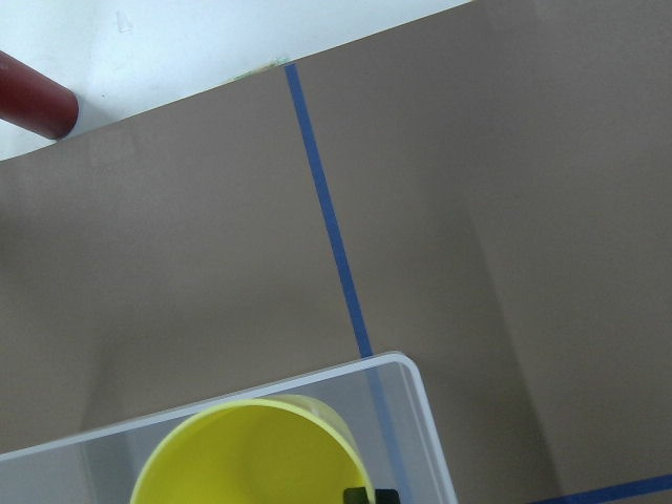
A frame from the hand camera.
How far would I have to move to get from the spot at [306, 302] to the spot at [501, 240] in a straight line in centimetres? 16.5 cm
How far would I have to move to get from the spot at [644, 267] to the spot at [98, 62] in a straight line in centimetres? 58.2 cm
How far would I have to move to get from the spot at [490, 375] to the spot at [561, 266] in a straight line in centimetres? 10.0 cm
Compute the depth of the spot at [561, 266] in camera coordinates. Answer in centimetres. 37.6 cm
What's the camera's distance to the spot at [306, 302] in centimetres? 40.6 cm
Guess how far the spot at [644, 267] is from the lens. Answer in centimetres. 36.7 cm
